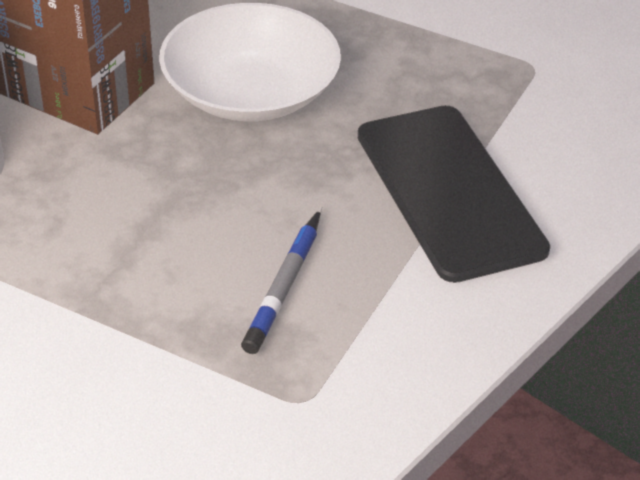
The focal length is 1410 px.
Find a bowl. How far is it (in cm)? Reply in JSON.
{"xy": [250, 60], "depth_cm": 98.7}
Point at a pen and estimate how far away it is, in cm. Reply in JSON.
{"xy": [281, 286], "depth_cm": 82.1}
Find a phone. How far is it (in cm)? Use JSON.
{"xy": [452, 194], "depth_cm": 88.5}
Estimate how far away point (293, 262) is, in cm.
83.5
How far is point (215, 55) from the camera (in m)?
0.984
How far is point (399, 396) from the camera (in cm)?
77.8
